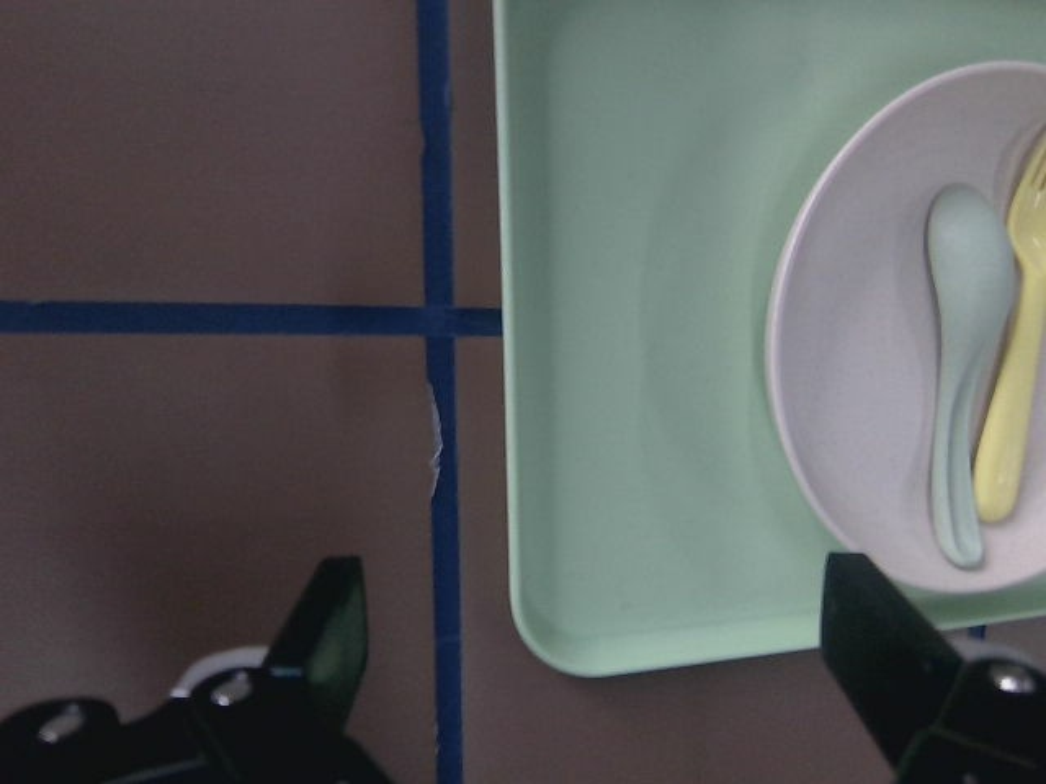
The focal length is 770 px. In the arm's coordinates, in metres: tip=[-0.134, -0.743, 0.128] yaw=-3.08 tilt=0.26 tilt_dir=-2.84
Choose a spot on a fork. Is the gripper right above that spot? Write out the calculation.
Fork: pixel (1004, 436)
Spot straight below the gripper: (497, 457)
Error right in the picture: about 0.203 m
Error up in the picture: about -0.005 m, ignoring height (the point only appears above the landing spot because of the viewpoint)
Picture right, in the arm's axes = (cos(yaw), sin(yaw)) = (cos(-3.08), sin(-3.08)) = (-0.998, -0.062)
Picture up, in the arm's axes = (-sin(yaw), cos(yaw)) = (0.062, -0.998)
Move = error right * picture right + error up * picture up = 0.203 * (-0.998, -0.062) + (-0.005) * (0.062, -0.998) = (-0.203, -0.008) m
New position = tip + move = (-0.134, -0.743) + (-0.203, -0.008) = (-0.337, -0.751) m
Length of the move = sqrt((-0.203)^2 + (-0.008)^2) = 0.203 m
Lined up (within 0.02 m)? 0.203 >= 0.02, so no
